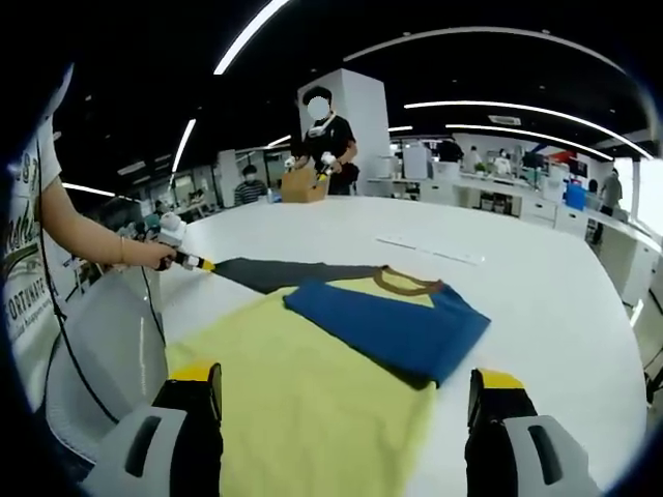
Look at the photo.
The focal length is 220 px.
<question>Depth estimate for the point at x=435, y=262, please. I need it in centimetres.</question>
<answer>46.0 centimetres from the camera.</answer>
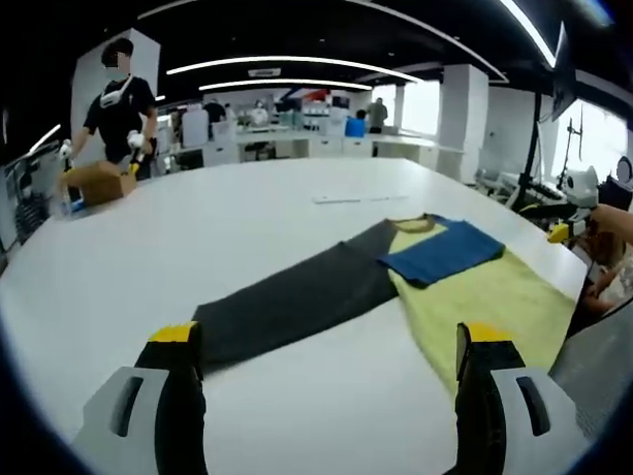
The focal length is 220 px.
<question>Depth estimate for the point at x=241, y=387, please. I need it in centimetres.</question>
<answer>17.4 centimetres from the camera.</answer>
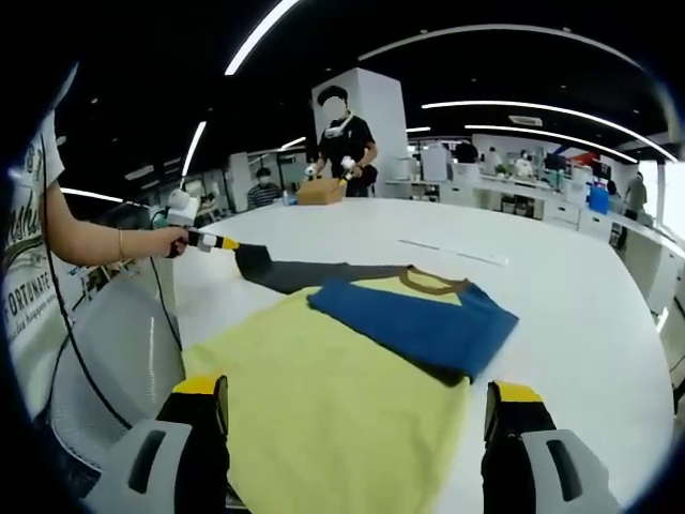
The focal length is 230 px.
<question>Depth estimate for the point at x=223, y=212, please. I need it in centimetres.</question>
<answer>486.9 centimetres from the camera.</answer>
